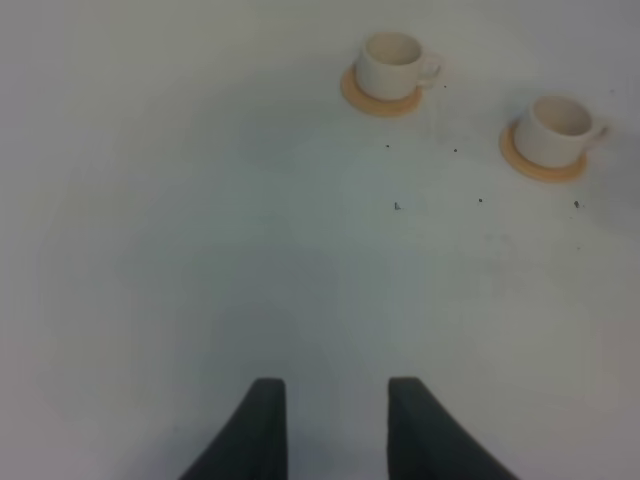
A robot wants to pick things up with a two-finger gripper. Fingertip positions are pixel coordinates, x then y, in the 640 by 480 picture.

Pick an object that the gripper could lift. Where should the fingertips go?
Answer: [[344, 68], [432, 82]]

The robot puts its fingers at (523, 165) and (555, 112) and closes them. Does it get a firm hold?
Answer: Yes

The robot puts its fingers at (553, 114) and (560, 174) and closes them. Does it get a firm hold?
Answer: Yes

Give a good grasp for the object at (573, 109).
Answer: [[503, 124], [600, 161]]

